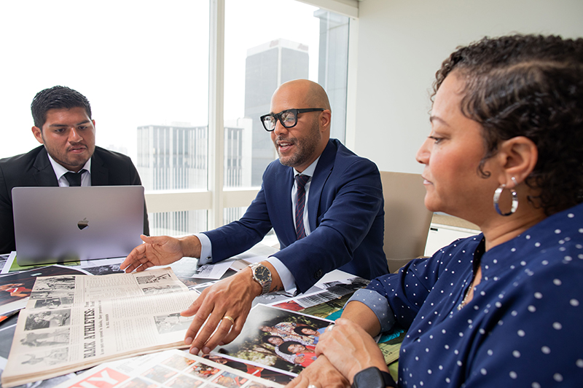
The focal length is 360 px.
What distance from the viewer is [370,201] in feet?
4.94

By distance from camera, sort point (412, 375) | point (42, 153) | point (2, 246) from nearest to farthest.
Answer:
point (412, 375) → point (2, 246) → point (42, 153)

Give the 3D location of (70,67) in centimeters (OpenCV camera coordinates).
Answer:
(-172, -99, 280)

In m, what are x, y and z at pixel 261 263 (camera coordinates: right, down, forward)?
(-0.09, 0.20, 1.05)

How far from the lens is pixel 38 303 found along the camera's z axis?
37.2 inches

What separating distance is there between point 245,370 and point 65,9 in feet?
10.4

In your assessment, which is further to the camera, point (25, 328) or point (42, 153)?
point (42, 153)

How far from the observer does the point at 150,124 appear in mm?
3240

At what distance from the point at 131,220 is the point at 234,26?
2847 millimetres

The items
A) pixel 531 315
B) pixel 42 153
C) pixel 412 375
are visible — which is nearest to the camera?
pixel 531 315

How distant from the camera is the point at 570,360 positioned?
0.42 meters

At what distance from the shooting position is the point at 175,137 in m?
3.41

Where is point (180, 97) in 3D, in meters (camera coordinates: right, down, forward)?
(-1.05, -0.92, 3.40)

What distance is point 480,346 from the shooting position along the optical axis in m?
0.52

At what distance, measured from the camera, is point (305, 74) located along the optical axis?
166 inches

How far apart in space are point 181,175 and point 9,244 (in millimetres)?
1950

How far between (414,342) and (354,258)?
0.90 m

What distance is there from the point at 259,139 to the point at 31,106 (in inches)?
89.7

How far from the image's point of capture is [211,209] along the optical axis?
12.0ft

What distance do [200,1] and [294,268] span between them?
3.26 m

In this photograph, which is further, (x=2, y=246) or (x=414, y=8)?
(x=414, y=8)

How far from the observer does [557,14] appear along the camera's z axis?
9.75ft

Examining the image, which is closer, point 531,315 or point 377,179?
point 531,315
